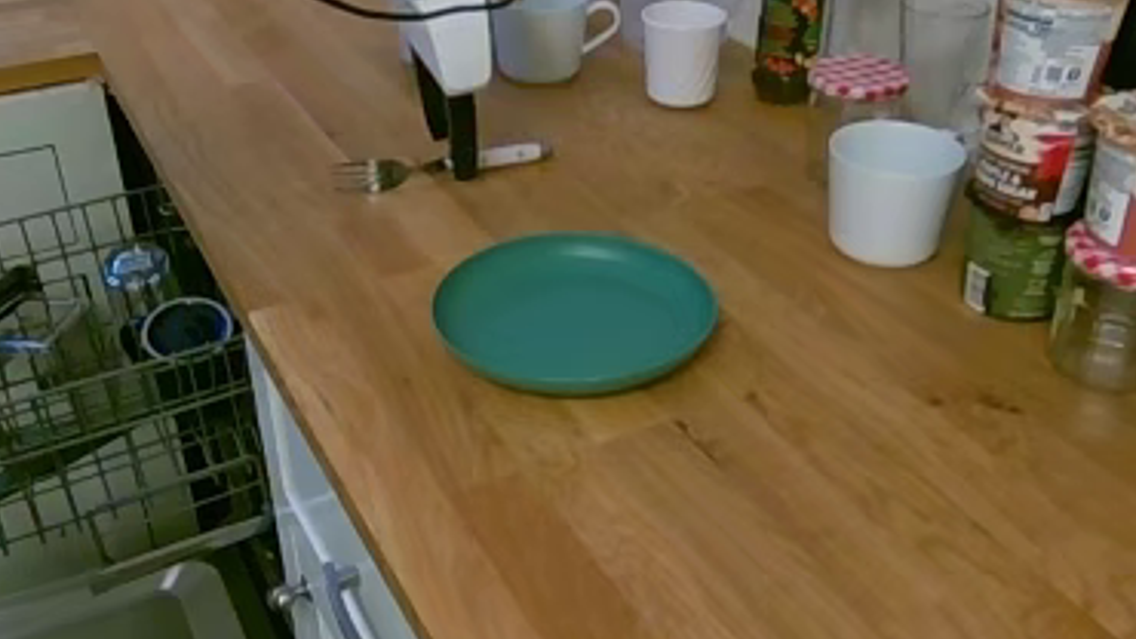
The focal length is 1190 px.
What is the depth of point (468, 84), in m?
0.896
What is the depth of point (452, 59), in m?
0.882
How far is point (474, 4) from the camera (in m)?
0.872
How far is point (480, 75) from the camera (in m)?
0.894
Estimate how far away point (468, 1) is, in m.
0.871
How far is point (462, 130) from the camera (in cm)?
96.2
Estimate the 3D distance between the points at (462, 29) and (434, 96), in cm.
17.3
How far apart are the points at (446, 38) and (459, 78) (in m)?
0.031
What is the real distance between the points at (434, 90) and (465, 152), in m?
0.093
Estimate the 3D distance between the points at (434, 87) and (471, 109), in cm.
10.0
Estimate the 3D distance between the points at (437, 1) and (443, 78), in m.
0.056
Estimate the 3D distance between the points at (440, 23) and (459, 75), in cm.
4.1
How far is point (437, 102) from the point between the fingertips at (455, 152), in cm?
5.0
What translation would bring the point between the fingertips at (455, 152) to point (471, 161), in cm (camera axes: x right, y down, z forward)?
1.7, 1.4, -4.6
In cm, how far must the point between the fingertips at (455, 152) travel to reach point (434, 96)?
5.4
